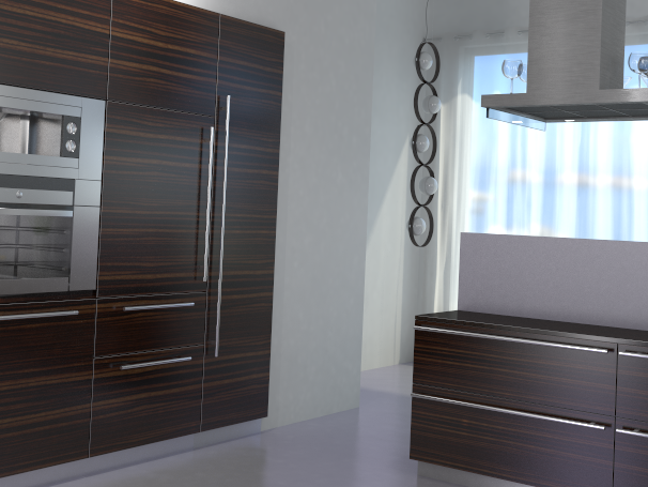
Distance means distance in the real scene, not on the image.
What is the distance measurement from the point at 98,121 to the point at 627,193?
481cm

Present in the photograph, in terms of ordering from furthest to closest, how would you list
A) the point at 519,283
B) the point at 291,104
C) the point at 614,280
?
the point at 291,104, the point at 519,283, the point at 614,280

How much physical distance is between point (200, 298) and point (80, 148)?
46.8 inches

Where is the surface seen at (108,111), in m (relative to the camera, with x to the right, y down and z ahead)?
(-1.09, -0.67, 4.78)

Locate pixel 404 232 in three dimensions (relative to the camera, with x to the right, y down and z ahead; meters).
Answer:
(0.76, -0.10, 8.90)

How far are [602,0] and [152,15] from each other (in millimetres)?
2413

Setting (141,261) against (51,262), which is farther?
(141,261)

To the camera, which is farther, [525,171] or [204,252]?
[525,171]

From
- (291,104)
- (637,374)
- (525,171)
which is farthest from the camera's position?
(525,171)

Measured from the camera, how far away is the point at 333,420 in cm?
641

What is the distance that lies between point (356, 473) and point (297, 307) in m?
1.41

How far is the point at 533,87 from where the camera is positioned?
17.3ft

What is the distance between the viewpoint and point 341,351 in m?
6.66

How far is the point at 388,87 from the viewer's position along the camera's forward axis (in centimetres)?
855

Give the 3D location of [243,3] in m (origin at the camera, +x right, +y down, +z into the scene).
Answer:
(-0.49, -1.44, 5.64)

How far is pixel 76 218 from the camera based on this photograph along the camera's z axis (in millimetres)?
4670

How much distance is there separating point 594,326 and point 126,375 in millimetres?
2430

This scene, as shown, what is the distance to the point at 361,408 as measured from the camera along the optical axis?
6837 mm

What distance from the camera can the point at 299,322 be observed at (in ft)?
20.6

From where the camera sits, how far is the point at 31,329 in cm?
450

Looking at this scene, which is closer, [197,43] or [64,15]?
[64,15]

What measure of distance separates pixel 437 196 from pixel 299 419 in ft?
10.7

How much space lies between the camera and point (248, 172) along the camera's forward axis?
5677 mm
